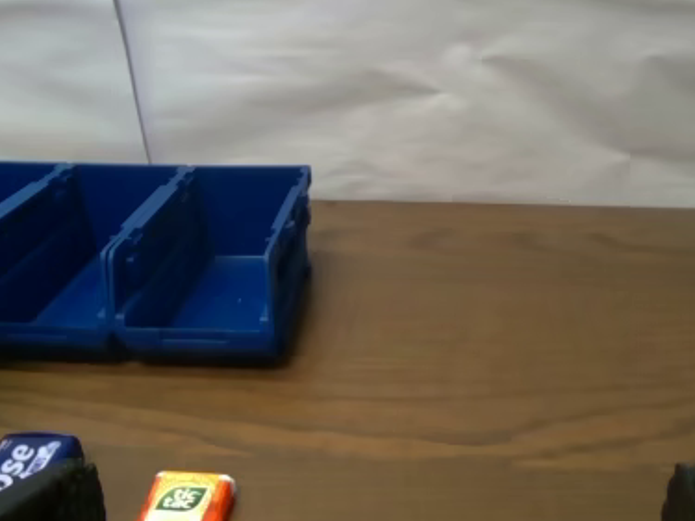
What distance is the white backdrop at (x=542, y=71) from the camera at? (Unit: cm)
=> Somewhere near 53.8 cm.
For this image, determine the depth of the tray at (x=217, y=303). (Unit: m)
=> I'd estimate 0.455 m.
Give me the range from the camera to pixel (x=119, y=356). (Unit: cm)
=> Close to 40.6 cm.
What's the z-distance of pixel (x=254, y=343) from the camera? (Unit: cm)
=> It's roughly 36.5 cm from the lens.
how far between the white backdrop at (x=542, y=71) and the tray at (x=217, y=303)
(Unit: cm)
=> Roughly 34.7 cm.
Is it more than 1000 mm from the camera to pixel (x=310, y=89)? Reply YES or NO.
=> NO
